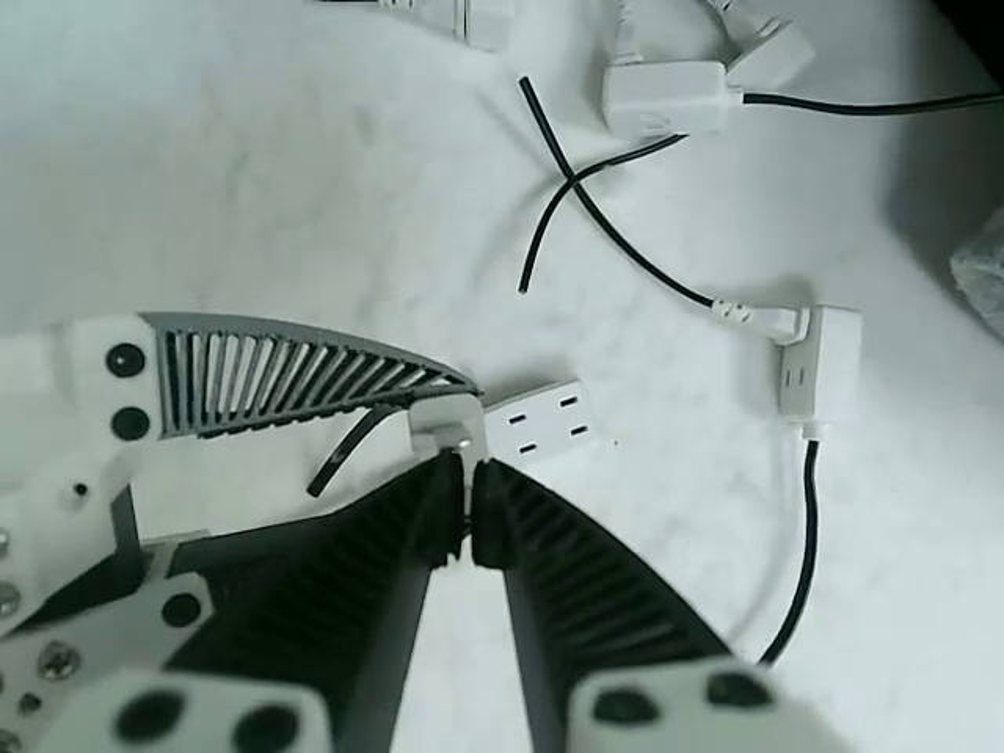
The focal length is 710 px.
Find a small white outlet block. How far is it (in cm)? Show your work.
Pixel: (542, 425)
Endpoints: (526, 393), (549, 455)
Span in the image = √((549 − 526)² + (455 − 393)²) = 66 px
True span ≈ 2.7 cm
Distance = focal length × true span / span in the image = 710 × 2.7 / 66 = 29.0 cm
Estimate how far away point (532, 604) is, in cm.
9.3
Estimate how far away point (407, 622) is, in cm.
10.4
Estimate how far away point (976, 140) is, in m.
0.343
